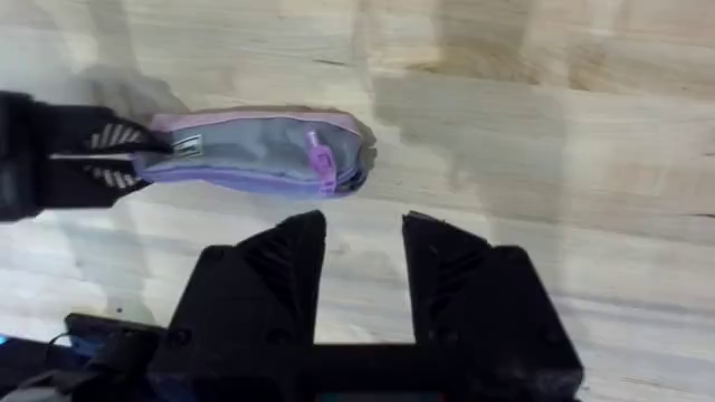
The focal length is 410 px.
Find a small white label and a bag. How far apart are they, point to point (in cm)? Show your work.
Small white label: pixel (187, 149), depth ≈ 37.2 cm
Bag: pixel (284, 152), depth ≈ 35.1 cm
Difference across the image ≈ 9.2 cm
Depth difference = 37.2 − 35.1 = 2.1 cm
Straight-line distance = √(difference across the image² + depth difference²) = √(9.2² + 2.1²) = 9.4 cm
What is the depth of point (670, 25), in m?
0.33
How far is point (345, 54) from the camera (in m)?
0.38
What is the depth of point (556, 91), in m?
0.36
